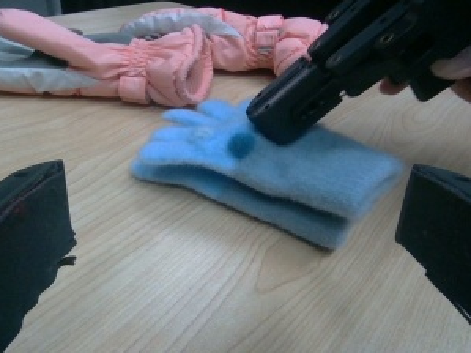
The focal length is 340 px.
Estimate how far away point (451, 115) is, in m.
0.297
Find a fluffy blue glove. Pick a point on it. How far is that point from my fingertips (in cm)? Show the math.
Where the fingertips would meet: pixel (230, 186), depth ≈ 11.4 cm
Fluffy blue glove: pixel (306, 185), depth ≈ 16.1 cm
Forward = object depth - fingertip depth = 16.1 - 11.4 = 4.7 cm
Right of the fingertips ≈ 4.0 cm
Down from the fingertips ≈ 0.2 cm
Straight-line distance = √(forward² + right² + down²) = √(4.7² + 4.0² + 0.2²) = 6.2 cm
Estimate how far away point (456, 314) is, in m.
0.142
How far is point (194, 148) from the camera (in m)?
0.187
